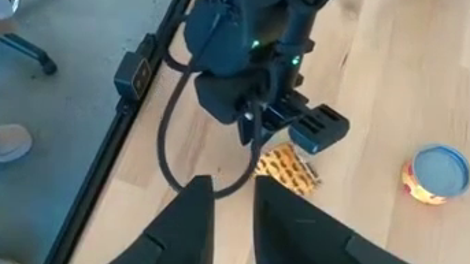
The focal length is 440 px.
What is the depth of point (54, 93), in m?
1.54
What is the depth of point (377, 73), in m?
0.59
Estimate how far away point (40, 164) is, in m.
1.43
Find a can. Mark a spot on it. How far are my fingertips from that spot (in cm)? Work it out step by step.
Where the fingertips would meet: pixel (223, 197), depth ≈ 10.9 cm
Can: pixel (437, 167), depth ≈ 50.3 cm
Forward = object depth - fingertip depth = 50.3 - 10.9 = 39.4 cm
Right of the fingertips ≈ 28.3 cm
Down from the fingertips ≈ 3.3 cm
Straight-line distance = sqrt(forward^2 + right^2 + down^2) = sqrt(39.4^2 + 28.3^2 + 3.3^2) = 48.6 cm
